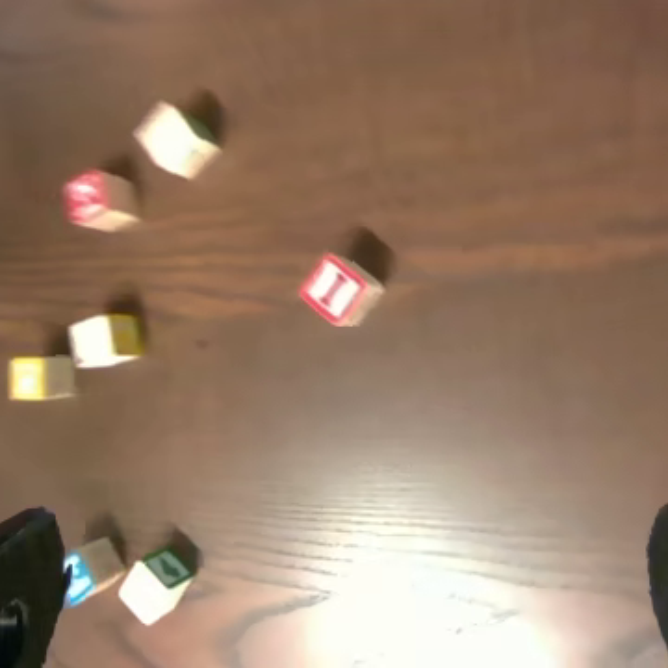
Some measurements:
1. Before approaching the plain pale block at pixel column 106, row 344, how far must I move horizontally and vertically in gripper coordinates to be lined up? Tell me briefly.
It's 161 mm to the left and 101 mm down.
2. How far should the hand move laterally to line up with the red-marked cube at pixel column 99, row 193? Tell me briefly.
Approximately 167 mm to the left.
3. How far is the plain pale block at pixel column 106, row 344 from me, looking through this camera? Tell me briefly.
It's 397 mm away.
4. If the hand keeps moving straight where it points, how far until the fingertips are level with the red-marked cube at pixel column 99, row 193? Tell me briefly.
328 mm ahead.
